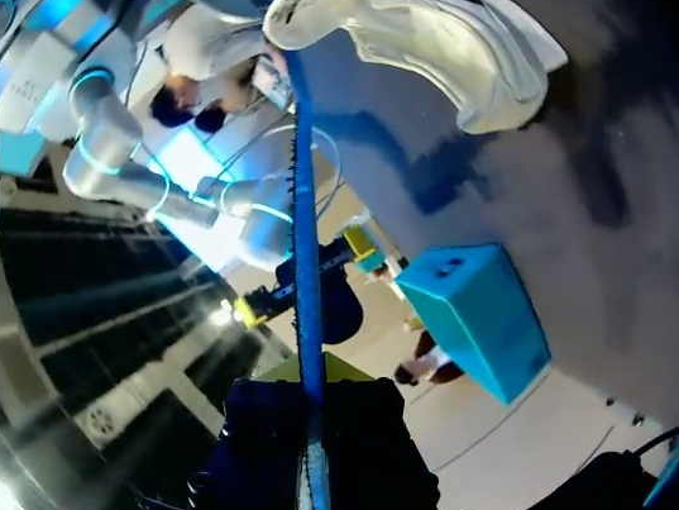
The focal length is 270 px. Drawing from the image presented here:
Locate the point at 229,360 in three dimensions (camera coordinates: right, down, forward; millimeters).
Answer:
(-2259, 2217, 4954)

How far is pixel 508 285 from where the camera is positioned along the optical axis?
15.71 inches

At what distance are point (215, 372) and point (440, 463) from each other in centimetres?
446.2

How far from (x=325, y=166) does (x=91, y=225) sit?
4.81 m

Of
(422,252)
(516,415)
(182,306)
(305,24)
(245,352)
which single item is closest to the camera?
(305,24)

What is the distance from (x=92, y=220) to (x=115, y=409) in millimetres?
3636

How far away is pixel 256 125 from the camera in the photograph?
1.89m

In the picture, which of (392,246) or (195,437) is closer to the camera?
(392,246)

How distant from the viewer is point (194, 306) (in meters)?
4.93

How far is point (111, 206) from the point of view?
4222mm

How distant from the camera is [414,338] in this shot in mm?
2570

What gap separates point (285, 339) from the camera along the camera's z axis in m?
2.55

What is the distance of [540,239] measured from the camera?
0.30m

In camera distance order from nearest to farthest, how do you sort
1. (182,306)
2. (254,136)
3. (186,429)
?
(254,136)
(186,429)
(182,306)

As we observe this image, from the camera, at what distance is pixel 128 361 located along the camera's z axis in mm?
2937

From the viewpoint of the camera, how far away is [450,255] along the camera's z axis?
1.810 ft

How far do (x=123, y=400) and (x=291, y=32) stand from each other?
440.1cm

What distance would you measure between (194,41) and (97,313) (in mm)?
4320

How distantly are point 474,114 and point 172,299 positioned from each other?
564.0 cm

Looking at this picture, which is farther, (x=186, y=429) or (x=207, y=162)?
(x=186, y=429)

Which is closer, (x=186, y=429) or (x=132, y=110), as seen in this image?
(x=132, y=110)

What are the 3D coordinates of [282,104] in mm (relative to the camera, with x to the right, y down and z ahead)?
(-321, -891, 1379)

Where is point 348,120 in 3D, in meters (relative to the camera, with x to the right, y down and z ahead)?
(0.026, -0.324, 0.592)
